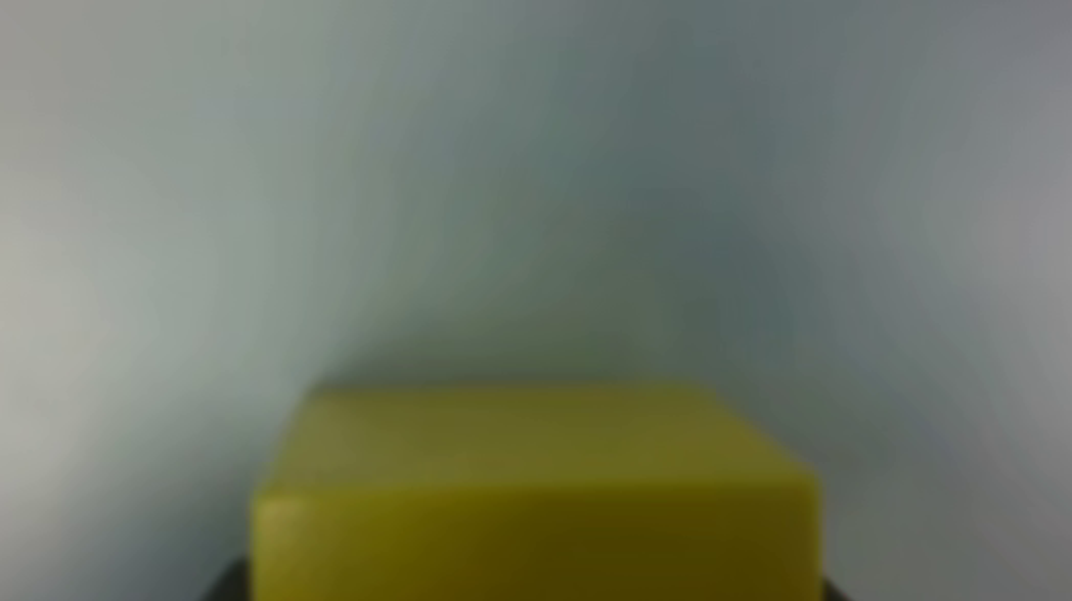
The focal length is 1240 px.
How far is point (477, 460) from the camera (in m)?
0.105
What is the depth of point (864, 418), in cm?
13.9
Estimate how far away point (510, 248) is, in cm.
13.1
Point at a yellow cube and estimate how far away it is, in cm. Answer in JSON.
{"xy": [537, 585], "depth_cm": 9.9}
